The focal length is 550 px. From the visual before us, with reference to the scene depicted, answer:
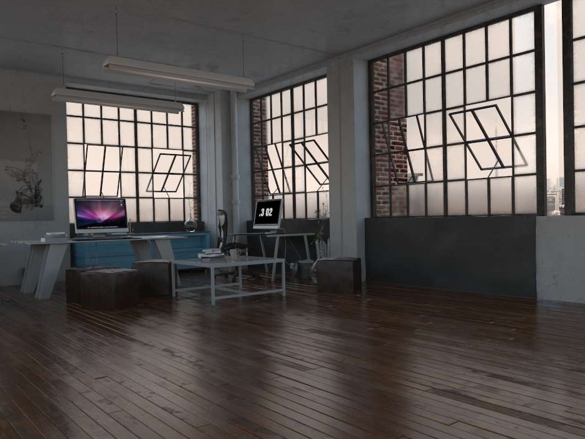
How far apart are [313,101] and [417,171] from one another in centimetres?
239

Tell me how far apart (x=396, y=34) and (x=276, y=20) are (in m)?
1.64

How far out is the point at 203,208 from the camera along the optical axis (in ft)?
34.7

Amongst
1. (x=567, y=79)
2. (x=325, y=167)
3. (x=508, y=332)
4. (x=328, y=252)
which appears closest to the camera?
(x=508, y=332)

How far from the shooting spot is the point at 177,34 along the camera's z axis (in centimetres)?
701

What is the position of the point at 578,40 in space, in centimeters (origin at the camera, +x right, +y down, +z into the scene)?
(294, -184, 575)

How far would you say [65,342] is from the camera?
4266mm

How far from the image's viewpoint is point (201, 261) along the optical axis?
6408 mm

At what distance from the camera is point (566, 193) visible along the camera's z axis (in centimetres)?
583

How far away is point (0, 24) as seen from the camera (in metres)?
6.51

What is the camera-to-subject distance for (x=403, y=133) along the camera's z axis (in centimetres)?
746

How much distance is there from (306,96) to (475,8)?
3.42m

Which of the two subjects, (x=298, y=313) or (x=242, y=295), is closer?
(x=298, y=313)

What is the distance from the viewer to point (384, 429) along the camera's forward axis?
238 centimetres

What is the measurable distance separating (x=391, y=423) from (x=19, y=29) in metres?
6.46

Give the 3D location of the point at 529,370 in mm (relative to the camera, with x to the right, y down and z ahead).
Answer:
(1388, 886, 3253)

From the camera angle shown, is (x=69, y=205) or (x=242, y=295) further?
(x=69, y=205)

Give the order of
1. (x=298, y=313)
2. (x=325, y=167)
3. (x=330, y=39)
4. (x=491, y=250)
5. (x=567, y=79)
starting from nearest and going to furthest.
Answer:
(x=298, y=313)
(x=567, y=79)
(x=491, y=250)
(x=330, y=39)
(x=325, y=167)

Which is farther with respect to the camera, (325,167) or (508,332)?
(325,167)

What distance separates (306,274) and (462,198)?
2.63 metres

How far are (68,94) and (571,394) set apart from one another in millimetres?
6804

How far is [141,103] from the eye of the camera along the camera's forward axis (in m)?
7.98

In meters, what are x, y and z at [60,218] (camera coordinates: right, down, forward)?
(-3.69, -0.01, 8.79)
